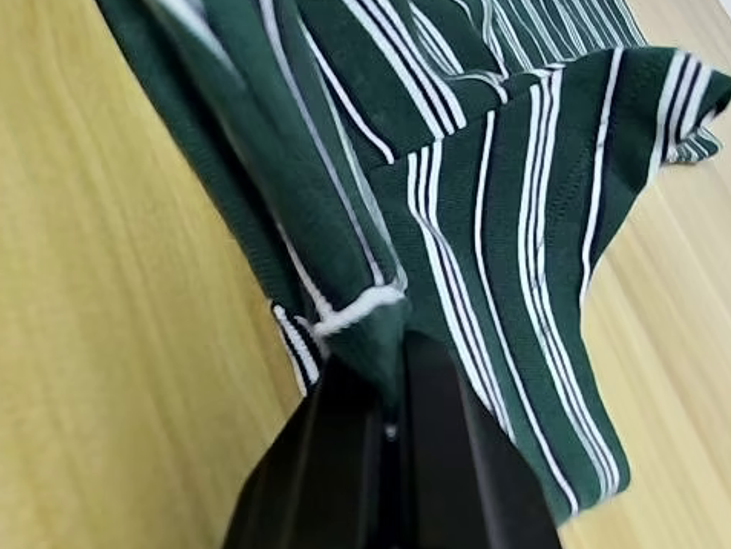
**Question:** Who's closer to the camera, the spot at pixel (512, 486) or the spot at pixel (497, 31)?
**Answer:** the spot at pixel (512, 486)

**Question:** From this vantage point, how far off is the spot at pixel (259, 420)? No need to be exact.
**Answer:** approximately 0.11 meters

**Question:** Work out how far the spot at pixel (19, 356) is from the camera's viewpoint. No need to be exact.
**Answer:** approximately 0.10 meters

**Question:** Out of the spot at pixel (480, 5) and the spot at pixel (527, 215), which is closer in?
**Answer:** the spot at pixel (527, 215)

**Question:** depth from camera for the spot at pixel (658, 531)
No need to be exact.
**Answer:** approximately 0.16 meters

